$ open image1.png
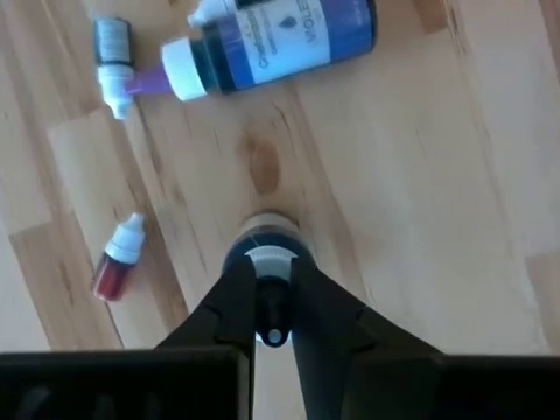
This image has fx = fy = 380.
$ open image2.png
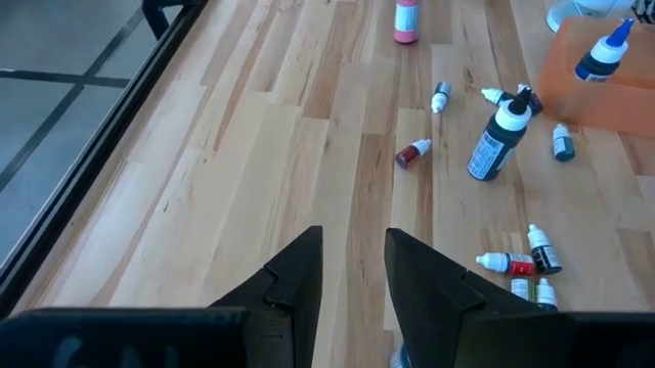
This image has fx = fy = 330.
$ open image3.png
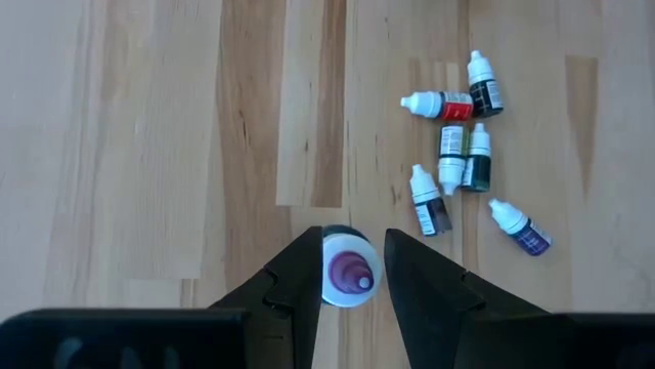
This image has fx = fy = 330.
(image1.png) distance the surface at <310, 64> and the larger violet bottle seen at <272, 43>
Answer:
Approximately 0.020 m.
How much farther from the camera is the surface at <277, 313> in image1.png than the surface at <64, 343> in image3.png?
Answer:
0.061 m.
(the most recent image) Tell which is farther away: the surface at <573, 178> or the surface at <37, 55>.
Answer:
The surface at <573, 178>.
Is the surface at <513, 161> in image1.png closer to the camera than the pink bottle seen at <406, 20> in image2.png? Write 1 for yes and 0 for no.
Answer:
1
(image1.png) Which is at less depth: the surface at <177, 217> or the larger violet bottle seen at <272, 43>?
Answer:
The larger violet bottle seen at <272, 43>.
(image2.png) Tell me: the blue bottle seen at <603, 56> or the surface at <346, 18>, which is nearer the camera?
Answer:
The blue bottle seen at <603, 56>.
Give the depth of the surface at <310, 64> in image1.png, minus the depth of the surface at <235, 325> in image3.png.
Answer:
0.136 m.
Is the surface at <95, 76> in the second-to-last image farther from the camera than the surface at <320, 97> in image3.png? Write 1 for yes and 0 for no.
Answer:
1
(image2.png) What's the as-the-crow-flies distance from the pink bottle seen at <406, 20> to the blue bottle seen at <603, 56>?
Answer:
Approximately 0.248 m.
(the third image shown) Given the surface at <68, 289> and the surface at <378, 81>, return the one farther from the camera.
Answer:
The surface at <378, 81>.
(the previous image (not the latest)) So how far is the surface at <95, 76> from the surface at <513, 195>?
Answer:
Approximately 2.131 m.
